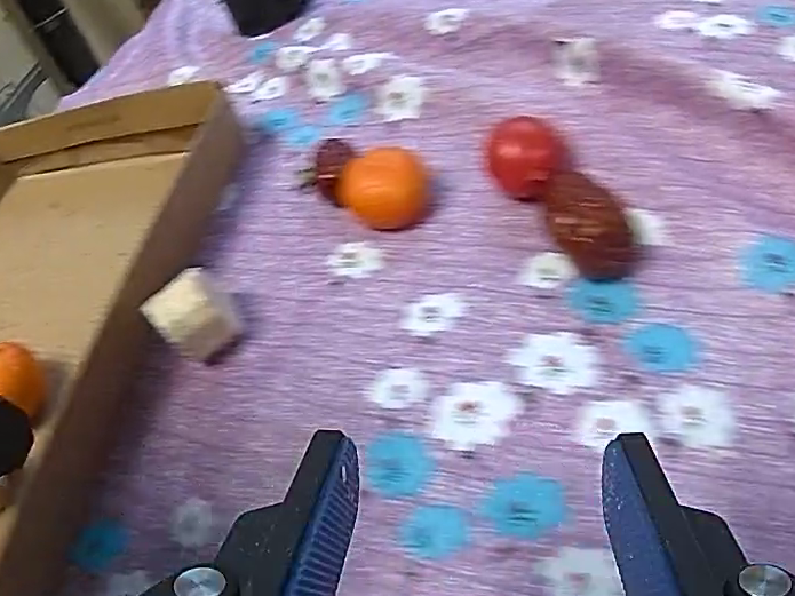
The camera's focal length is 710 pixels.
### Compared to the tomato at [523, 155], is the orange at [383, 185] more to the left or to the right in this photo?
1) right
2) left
2

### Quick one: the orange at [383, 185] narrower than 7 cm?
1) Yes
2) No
1

